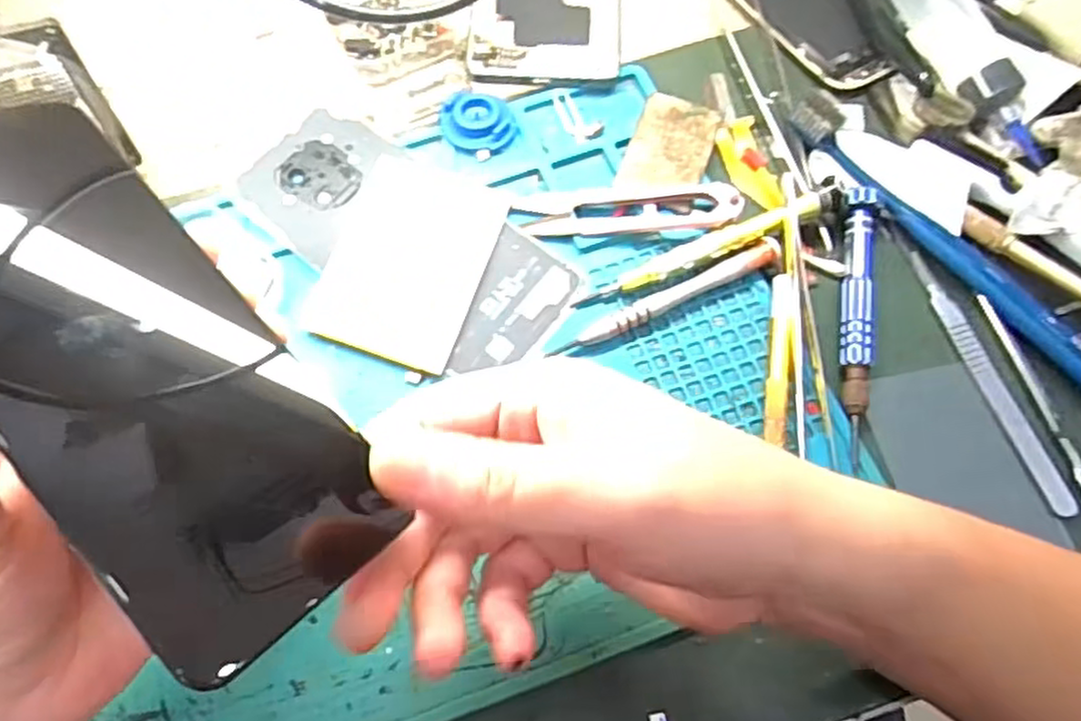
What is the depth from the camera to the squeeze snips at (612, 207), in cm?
32.1
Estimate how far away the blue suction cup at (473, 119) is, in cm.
34.3
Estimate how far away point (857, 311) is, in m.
0.292
